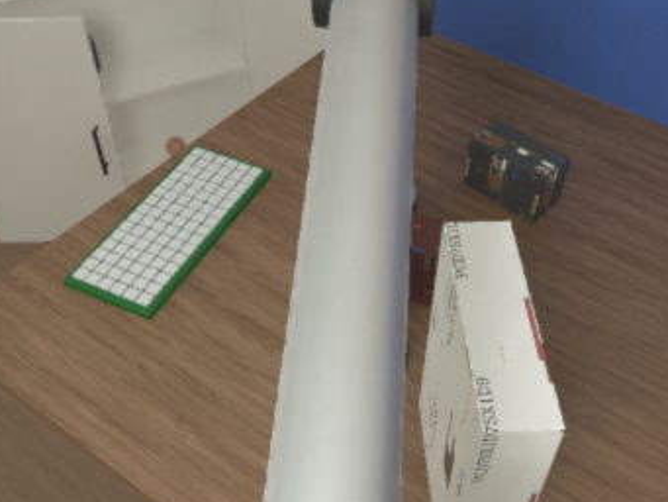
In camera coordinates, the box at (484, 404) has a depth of 22 inches.
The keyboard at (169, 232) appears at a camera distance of 42 inches.
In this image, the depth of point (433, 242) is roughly 38 inches.
